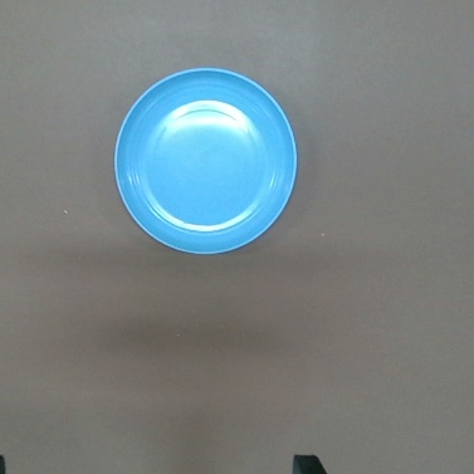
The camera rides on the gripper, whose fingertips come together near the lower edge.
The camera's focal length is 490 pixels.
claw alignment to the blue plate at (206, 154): Right 3.8 cm, up 17.1 cm.
